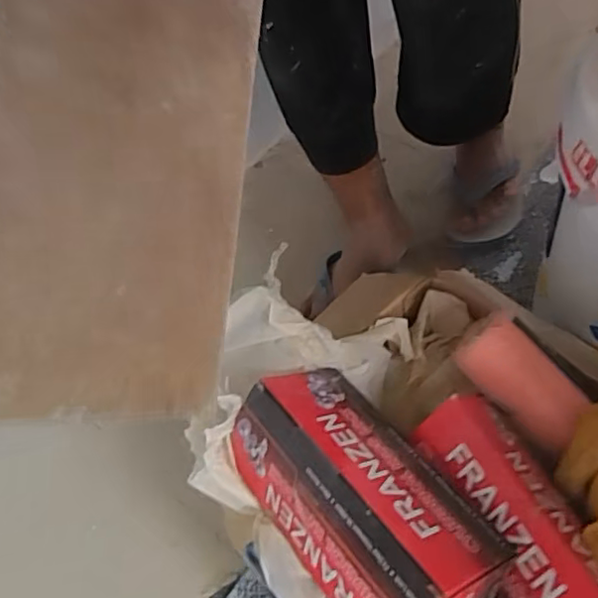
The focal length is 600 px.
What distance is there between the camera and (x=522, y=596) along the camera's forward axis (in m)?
0.39

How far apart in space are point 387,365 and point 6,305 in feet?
1.05

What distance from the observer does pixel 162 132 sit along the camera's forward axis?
0.37m

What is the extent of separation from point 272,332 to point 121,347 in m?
0.15

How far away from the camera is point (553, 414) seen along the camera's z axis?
47.3cm

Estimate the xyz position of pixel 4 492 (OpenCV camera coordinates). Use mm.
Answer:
(-332, 219, 740)

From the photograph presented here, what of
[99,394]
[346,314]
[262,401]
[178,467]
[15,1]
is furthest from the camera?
[178,467]

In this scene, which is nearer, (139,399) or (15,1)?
(15,1)

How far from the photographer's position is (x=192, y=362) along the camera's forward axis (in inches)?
15.73

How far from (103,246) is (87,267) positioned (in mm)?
15

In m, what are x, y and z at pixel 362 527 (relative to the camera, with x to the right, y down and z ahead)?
(0.040, 0.137, 0.371)

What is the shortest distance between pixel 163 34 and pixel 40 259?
149mm

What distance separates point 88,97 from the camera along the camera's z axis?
0.35 metres

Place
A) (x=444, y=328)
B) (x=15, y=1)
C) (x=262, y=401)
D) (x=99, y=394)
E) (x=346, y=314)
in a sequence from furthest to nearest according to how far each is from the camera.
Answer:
(x=346, y=314), (x=444, y=328), (x=262, y=401), (x=99, y=394), (x=15, y=1)

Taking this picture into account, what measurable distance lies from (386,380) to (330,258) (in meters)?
0.27

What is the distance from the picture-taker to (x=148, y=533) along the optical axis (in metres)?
0.69

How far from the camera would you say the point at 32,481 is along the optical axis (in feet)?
2.43

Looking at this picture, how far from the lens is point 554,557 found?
38.0cm

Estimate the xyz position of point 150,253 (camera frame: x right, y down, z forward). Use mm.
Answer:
(-88, -29, 376)

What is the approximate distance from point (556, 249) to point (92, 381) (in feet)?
1.46

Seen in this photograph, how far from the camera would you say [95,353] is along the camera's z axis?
0.37 metres

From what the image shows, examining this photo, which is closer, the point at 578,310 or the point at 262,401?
the point at 262,401

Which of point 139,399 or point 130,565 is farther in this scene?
point 130,565
